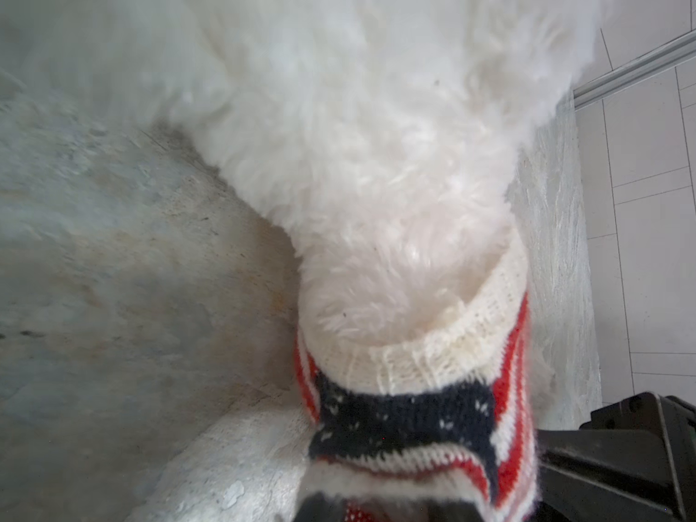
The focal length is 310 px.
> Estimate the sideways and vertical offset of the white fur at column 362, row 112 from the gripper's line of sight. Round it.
0 centimeters to the left / 9 centimeters up
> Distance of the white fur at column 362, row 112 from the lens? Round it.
7 centimeters
